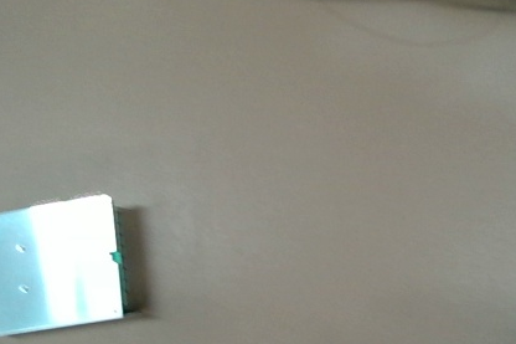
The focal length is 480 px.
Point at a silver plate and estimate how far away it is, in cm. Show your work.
Position in the image: (44, 263)
Opposite edges: (31, 207), (49, 327)
Apparent size = sqrt((49 - 31)**2 + (327 - 207)**2) = 121 px
True size ~ 9.8 cm
Distance from the camera = focal length * true size / apparent size = 480 * 9.8 / 121 = 38.9 cm
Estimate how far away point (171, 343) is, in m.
0.408
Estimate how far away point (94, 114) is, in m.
0.440
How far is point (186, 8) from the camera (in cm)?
44.7
